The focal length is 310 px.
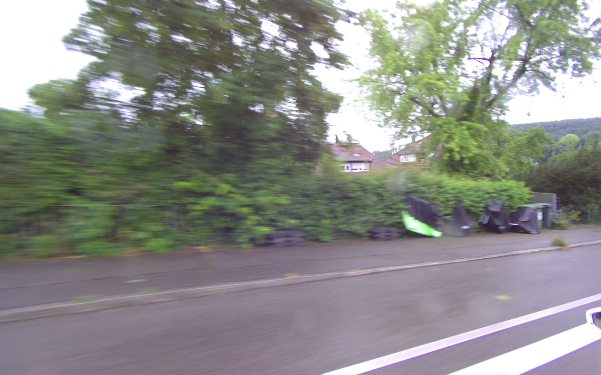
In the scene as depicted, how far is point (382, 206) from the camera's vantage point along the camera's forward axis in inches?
339

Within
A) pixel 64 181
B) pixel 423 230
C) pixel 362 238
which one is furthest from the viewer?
pixel 423 230

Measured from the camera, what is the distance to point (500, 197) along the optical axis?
10878 mm

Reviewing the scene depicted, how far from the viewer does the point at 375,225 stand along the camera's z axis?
8.34 m

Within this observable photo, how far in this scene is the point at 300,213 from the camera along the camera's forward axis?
749cm

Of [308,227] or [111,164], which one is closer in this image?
[111,164]

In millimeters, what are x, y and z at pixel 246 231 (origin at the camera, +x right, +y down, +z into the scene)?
(-1252, 894, 6808)

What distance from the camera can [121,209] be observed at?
5999 mm

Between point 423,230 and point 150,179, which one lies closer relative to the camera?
point 150,179

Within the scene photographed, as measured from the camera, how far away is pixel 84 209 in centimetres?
569

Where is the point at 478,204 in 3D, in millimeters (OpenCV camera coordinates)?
(5856, 459, 10255)

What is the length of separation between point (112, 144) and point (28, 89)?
2722mm

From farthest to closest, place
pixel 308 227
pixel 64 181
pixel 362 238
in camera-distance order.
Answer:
pixel 362 238 > pixel 308 227 > pixel 64 181

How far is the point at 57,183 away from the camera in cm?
540

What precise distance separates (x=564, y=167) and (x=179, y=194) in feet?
60.6

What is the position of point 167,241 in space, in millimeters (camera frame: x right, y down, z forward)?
(-2687, 981, 6124)

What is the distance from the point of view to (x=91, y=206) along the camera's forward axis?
5.36 metres

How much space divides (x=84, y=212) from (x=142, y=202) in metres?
0.97

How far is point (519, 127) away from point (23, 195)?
133ft

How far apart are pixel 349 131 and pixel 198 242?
458 centimetres

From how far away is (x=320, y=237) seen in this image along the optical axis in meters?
7.66

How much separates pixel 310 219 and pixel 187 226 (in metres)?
2.87

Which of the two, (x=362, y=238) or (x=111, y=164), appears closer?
(x=111, y=164)
